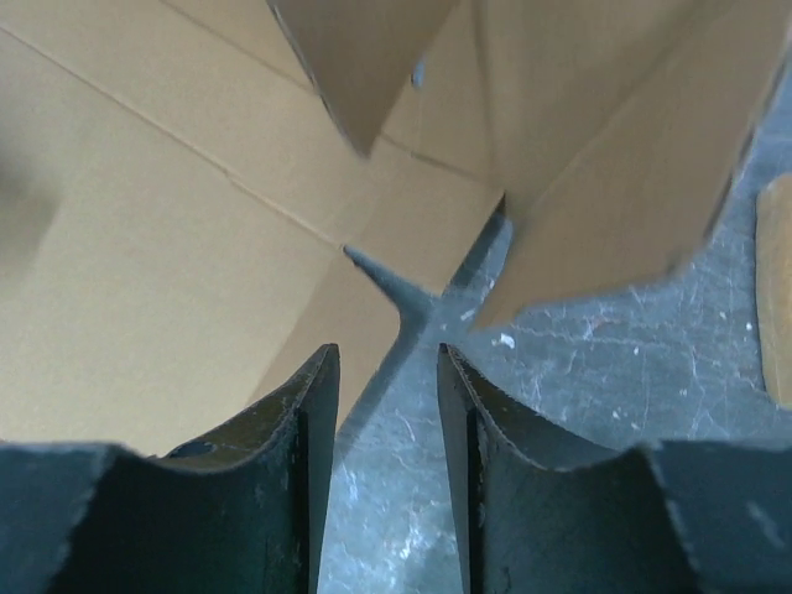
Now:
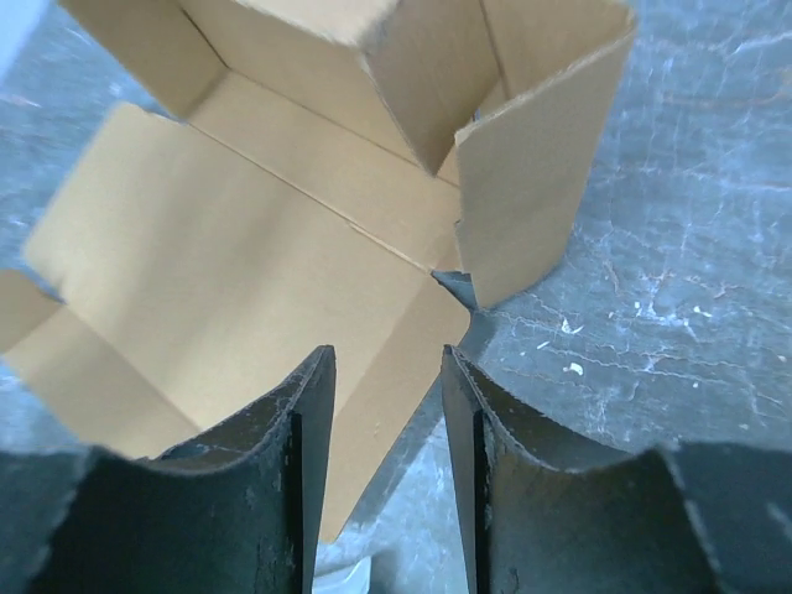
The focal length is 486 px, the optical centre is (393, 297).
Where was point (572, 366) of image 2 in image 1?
[502, 339]
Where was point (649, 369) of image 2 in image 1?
[587, 336]
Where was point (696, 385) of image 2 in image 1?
[636, 351]
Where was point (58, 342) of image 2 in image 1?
out of view
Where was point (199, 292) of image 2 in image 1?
out of view
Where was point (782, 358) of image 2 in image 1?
[722, 315]
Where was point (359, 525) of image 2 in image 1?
hidden
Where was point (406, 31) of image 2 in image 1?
out of view
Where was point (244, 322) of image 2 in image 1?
[70, 305]
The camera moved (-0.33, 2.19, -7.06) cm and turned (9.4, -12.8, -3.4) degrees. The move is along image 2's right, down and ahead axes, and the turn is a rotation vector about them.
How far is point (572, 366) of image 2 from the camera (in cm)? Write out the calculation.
Same point in image 1: (502, 339)
Lens distortion: small
Without the rotation = (502, 339) rotated by (-9.4, 12.8, 3.4) degrees = (624, 439)
Disparity in y = 439 − 366 = 73 px
Pixels from centre = 439 − 297 = 142 px
Depth = (focal length × move down − pixels from centre × move ahead) / disparity = (486 × 2.19 − 142 × (-7.06)) / 73 = (1064.34 − (-1002.52)) / 73 = 2066.86 / 73 = 28.3 cm
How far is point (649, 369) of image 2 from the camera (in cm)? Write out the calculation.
Same point in image 1: (587, 336)
Lens distortion: small
Without the rotation = (587, 336) rotated by (-9.4, 12.8, 3.4) degrees = (731, 446)
Disparity in x = 731 − 649 = 82 px
Pixels from centre = 731 − 393 = 338 px
Depth = (focal length × move right − pixels from centre × move ahead) / disparity = (486 × (-0.33) − 338 × (-7.06)) / 82 = (-160.38 − (-2386.28)) / 82 = 2225.9 / 82 = 27.1 cm
